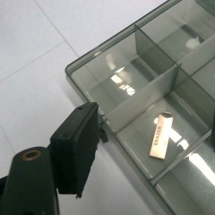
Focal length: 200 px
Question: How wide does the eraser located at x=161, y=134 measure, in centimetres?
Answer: My estimate is 1.2 centimetres.

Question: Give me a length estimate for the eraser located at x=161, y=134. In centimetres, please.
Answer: around 3.7 centimetres

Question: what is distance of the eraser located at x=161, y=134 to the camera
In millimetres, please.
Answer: Approximately 153 millimetres.

